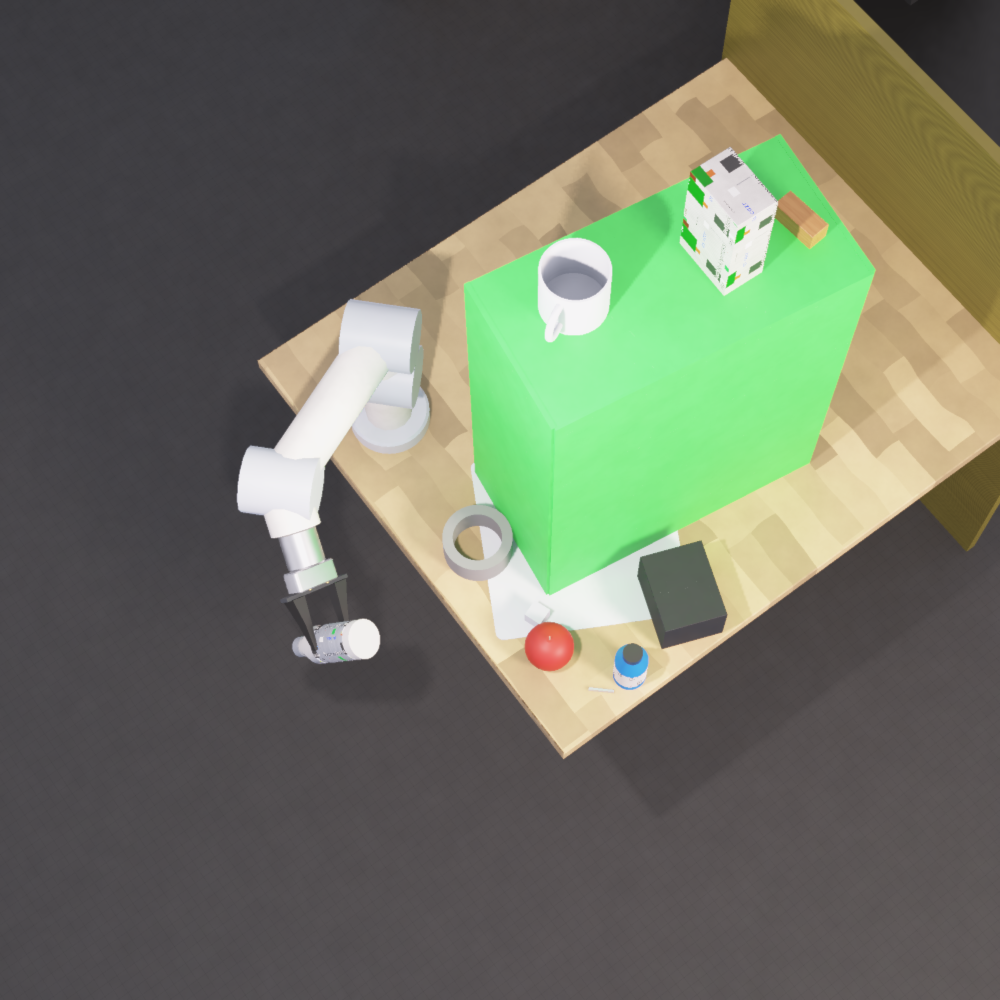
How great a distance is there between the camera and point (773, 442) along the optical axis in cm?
285.2

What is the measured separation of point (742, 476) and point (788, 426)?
13.1cm

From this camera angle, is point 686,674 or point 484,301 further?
point 686,674

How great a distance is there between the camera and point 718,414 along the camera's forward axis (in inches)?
103.57

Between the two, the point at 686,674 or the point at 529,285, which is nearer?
the point at 529,285

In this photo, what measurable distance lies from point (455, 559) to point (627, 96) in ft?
5.05

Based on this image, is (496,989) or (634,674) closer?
(634,674)

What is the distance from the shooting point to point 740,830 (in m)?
3.47

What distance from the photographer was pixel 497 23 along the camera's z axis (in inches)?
163.86

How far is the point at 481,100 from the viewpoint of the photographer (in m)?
4.09

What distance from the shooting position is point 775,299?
2456 millimetres

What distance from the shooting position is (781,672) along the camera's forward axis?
358.8 cm

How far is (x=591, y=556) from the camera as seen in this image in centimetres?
288.5

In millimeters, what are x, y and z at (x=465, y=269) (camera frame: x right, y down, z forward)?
(-57, -381, 3172)

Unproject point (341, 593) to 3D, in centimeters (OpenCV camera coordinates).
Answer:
(-23.3, 13.7, 281.8)

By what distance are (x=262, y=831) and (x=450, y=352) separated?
38.76 inches

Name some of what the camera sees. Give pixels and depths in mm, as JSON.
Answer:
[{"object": "bottle", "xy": [630, 666], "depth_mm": 2812}]

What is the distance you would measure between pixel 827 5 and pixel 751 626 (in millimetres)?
1207
